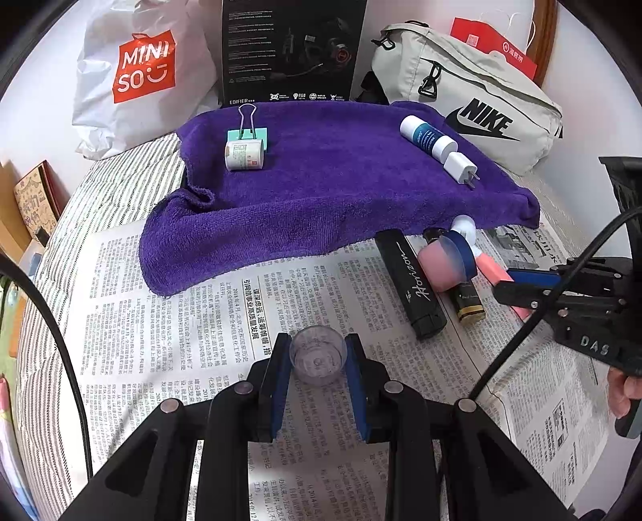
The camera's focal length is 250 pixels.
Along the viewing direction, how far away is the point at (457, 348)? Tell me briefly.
About 130 millimetres.

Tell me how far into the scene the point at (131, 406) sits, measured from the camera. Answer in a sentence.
It's 93 millimetres away.

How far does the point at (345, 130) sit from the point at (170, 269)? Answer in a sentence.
That's roughly 260 millimetres.

